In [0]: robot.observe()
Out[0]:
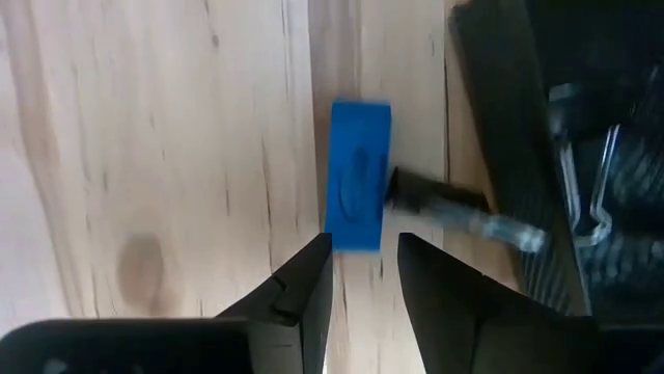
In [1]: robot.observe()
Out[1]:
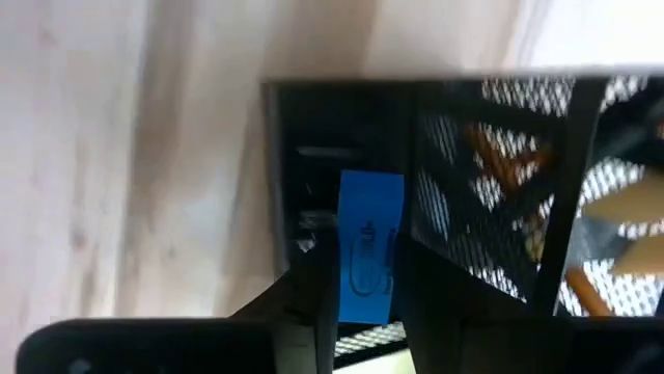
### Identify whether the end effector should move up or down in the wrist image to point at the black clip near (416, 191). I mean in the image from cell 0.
Up.

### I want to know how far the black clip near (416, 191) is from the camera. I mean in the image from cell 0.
Around 112 millimeters.

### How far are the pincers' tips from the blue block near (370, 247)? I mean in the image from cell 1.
Around 5 millimeters.

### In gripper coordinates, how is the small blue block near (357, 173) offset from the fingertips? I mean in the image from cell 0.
4 millimeters left; 22 millimeters up; 8 millimeters forward.

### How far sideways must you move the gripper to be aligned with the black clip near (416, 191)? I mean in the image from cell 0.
16 millimeters right.

